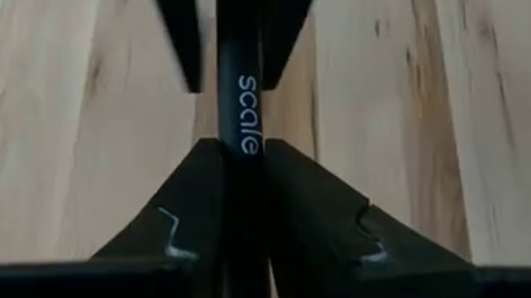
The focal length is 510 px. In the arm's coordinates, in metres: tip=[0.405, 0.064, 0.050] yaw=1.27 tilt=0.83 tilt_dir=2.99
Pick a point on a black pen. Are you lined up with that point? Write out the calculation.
Black pen: pixel (231, 27)
Spot straight below the gripper: (275, 223)
Error right in the picture ≈ -0.003 m
Error up in the picture ≈ 0.026 m
Picture right, in the arm's axes = (cos(yaw), sin(yaw)) = (cos(1.27), sin(1.27)) = (0.296, 0.955)
Picture up, in the arm's axes = (-sin(yaw), cos(yaw)) = (-0.955, 0.296)
Move = error right · picture right + error up · picture up = -0.003 · (0.296, 0.955) + 0.026 · (-0.955, 0.296) = (-0.026, 0.005) m
Goal = tip + move = (0.405, 0.064) + (-0.026, 0.005) = (0.379, 0.069) m
Length of the move = √((-0.026)² + 0.005²) = 0.026 m
Lined up (within 0.02 m)? 0.026 ≥ 0.02, so no
